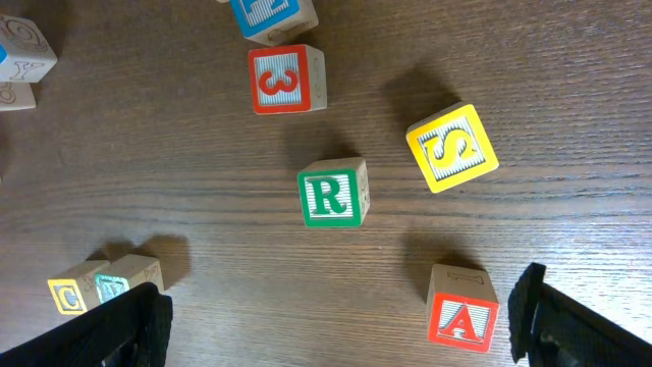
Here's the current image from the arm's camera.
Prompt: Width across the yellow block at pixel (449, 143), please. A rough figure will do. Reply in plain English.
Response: The real-world width of the yellow block at pixel (449, 143) is close to 3 cm.

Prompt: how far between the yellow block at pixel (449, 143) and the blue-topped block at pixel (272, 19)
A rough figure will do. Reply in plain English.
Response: The vector from the yellow block at pixel (449, 143) to the blue-topped block at pixel (272, 19) has a length of 10 cm.

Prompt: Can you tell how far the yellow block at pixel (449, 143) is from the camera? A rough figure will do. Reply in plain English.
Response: Seen from the camera, the yellow block at pixel (449, 143) lies at a depth of 14 cm.

